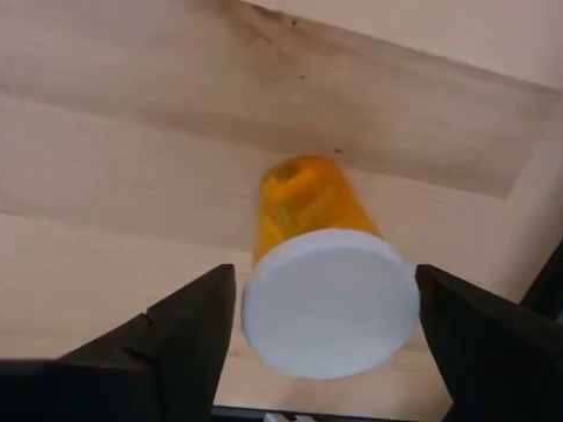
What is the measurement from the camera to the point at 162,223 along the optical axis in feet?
0.51

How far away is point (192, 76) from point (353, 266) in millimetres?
85

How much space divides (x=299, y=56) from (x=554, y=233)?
13.5 cm

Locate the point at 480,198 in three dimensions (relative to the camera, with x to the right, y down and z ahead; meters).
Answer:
(0.082, -0.005, 0.154)

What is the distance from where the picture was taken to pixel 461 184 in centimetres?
15.1

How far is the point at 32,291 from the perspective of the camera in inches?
6.58

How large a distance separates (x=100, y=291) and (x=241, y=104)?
10.3 cm

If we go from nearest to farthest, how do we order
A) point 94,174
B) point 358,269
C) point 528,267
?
point 358,269
point 94,174
point 528,267

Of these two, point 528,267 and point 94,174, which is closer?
point 94,174

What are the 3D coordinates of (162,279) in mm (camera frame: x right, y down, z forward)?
(-51, 30, 167)

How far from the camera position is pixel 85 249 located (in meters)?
0.16

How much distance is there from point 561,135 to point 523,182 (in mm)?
22

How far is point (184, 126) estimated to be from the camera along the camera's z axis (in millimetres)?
136

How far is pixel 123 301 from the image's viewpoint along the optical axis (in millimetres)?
172

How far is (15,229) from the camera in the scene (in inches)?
6.01

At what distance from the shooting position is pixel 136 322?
0.235 feet

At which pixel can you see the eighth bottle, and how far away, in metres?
[309,211], 0.121 metres

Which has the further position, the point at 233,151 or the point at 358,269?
the point at 233,151
